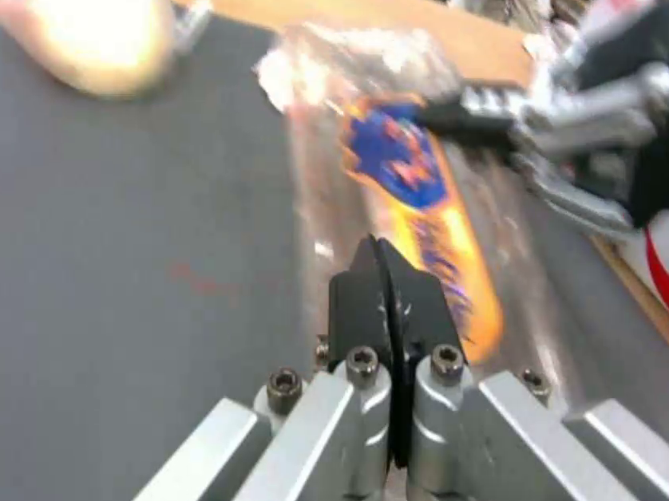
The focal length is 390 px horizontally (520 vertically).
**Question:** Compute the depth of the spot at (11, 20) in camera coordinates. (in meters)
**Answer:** About 0.212 meters

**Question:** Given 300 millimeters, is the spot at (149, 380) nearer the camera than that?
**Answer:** Yes

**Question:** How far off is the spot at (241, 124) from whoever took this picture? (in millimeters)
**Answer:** About 279 millimeters

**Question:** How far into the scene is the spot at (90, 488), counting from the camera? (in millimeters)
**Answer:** About 131 millimeters

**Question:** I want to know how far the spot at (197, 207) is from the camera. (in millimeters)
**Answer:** About 220 millimeters

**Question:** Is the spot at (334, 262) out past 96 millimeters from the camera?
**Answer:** Yes

